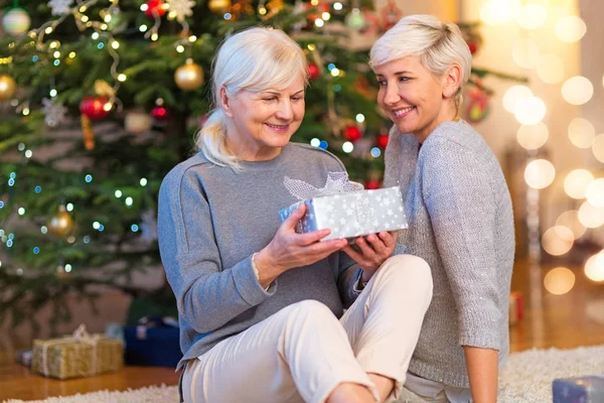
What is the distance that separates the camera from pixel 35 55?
280cm

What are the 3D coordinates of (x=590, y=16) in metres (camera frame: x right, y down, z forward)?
(1.98, -1.27, 5.95)

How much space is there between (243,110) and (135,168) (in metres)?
1.44

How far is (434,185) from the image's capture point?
174 centimetres

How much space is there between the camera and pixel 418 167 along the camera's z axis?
1.81 metres

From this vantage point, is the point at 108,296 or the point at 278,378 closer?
the point at 278,378

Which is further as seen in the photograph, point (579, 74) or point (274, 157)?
point (579, 74)

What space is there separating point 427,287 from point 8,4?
2.08 m

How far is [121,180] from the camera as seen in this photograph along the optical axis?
2.96 m

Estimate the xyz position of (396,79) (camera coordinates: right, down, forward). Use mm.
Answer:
(204, -265, 1869)

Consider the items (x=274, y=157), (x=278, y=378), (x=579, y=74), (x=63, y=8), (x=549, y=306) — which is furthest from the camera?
(x=579, y=74)

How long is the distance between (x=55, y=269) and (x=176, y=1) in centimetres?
98

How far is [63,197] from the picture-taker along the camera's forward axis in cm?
287

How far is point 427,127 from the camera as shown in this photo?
75.0 inches

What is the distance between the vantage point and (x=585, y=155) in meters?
6.03

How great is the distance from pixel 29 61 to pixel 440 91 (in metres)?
1.58

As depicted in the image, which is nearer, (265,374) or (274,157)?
(265,374)

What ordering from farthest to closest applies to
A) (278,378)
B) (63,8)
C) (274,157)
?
(63,8) > (274,157) > (278,378)

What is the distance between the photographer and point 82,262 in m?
3.05

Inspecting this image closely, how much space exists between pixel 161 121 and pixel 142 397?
1295 millimetres

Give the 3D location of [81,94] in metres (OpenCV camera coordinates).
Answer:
(-0.72, -0.35, 2.82)

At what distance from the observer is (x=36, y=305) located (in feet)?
10.5

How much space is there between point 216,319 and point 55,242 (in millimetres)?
1525
